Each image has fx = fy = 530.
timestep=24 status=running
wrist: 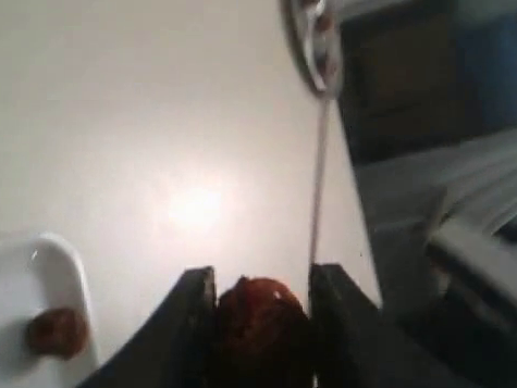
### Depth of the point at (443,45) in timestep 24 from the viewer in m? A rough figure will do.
3.0

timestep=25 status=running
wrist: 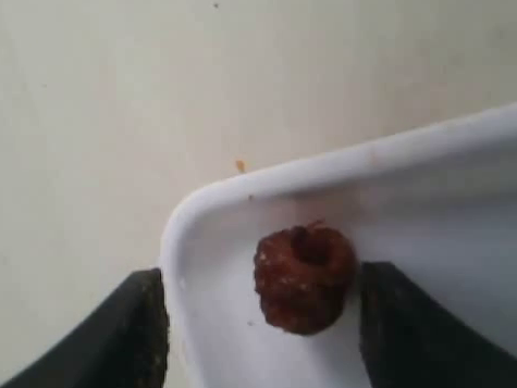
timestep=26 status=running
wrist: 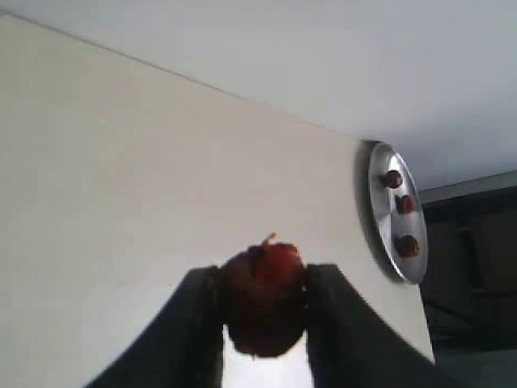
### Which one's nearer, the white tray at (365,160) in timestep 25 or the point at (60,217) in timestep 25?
white tray at (365,160) in timestep 25

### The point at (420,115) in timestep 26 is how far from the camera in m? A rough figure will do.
0.7

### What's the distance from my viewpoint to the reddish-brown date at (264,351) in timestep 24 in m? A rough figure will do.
0.1

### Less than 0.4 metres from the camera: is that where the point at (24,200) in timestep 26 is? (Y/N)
Y

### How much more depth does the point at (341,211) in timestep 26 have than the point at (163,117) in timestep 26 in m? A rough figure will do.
0.2

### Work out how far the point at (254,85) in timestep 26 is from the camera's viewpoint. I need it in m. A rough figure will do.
0.5

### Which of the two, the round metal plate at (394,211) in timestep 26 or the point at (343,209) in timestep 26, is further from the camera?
round metal plate at (394,211) in timestep 26

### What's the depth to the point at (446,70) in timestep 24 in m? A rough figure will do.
3.0

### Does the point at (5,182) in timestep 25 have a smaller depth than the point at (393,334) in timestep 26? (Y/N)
N

